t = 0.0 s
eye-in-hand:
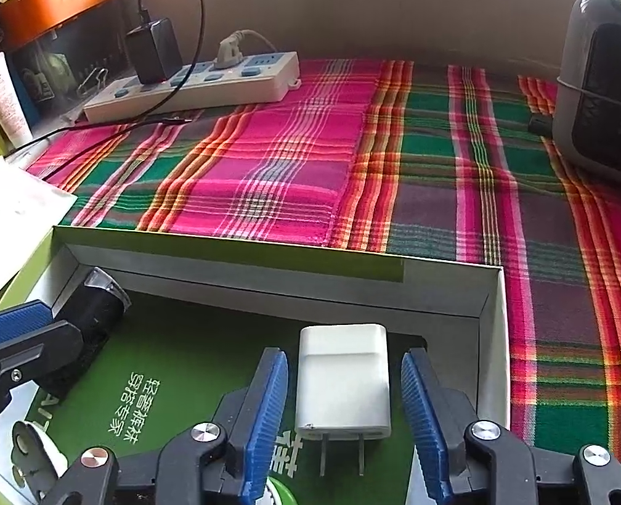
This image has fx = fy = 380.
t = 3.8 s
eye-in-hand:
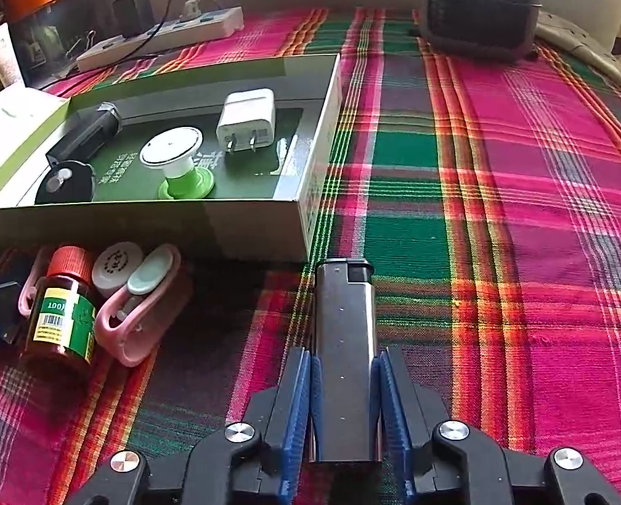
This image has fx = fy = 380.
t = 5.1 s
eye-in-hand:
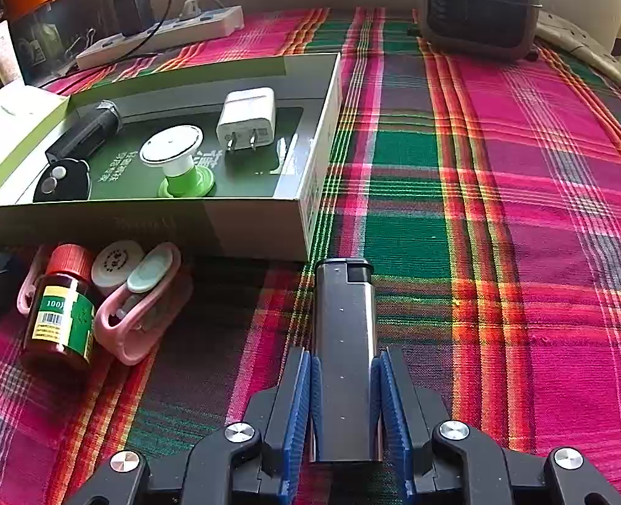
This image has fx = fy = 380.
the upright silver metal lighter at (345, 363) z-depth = 12 cm
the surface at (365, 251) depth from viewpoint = 16 cm
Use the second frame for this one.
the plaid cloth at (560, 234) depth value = 16 cm
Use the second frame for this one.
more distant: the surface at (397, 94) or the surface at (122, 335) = the surface at (397, 94)
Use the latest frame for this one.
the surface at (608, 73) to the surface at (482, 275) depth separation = 15 cm
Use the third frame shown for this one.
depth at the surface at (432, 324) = 14 cm
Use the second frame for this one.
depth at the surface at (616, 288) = 13 cm
